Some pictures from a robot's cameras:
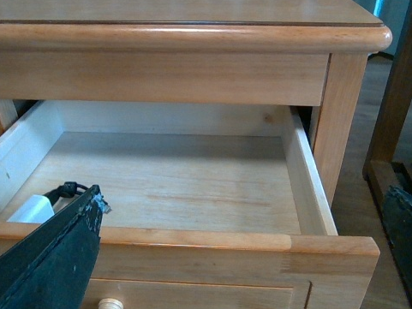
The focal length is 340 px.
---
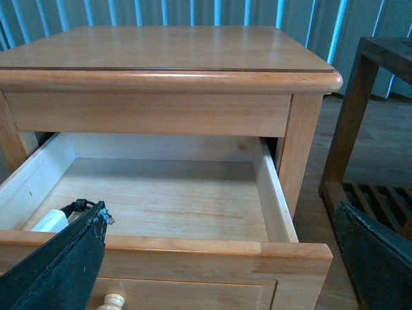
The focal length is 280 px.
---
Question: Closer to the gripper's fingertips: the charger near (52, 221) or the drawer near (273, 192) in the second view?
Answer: the drawer

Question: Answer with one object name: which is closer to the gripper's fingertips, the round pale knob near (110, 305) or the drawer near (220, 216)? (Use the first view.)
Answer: the round pale knob

